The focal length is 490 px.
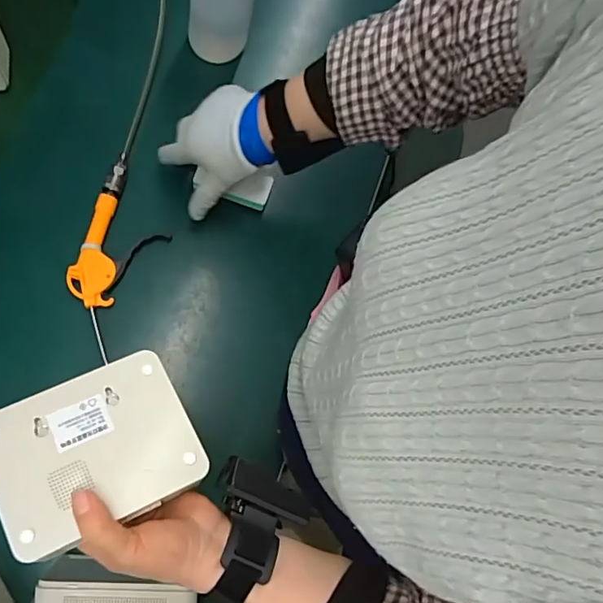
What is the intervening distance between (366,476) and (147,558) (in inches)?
5.69

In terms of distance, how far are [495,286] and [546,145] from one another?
0.064 metres

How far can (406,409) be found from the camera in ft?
0.876

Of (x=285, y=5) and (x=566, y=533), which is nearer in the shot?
(x=566, y=533)

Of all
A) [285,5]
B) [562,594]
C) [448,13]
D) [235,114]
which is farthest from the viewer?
[285,5]

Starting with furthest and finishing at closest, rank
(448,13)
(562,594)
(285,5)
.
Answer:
(285,5)
(448,13)
(562,594)

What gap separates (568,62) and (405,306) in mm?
128

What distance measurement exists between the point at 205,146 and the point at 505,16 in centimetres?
27.9

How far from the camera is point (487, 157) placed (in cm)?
28.5

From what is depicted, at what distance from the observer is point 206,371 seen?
0.543 meters

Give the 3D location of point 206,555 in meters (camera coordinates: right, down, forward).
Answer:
(-0.064, 0.169, 0.298)

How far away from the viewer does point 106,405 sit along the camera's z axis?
313mm

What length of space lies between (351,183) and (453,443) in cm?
41.9

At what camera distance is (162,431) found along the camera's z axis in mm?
317

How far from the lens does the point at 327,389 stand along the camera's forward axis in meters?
0.369

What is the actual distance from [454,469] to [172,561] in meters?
0.179

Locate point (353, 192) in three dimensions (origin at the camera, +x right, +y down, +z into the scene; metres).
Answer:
(0.048, -0.119, 0.612)

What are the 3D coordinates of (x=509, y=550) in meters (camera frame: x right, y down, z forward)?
(0.082, 0.105, 0.215)

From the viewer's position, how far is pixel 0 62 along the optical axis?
56.8 cm

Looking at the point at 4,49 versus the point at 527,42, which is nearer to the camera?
the point at 527,42

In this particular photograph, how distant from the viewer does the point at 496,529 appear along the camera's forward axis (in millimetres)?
219

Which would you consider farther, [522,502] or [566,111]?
[566,111]

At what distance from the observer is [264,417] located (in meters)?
0.550
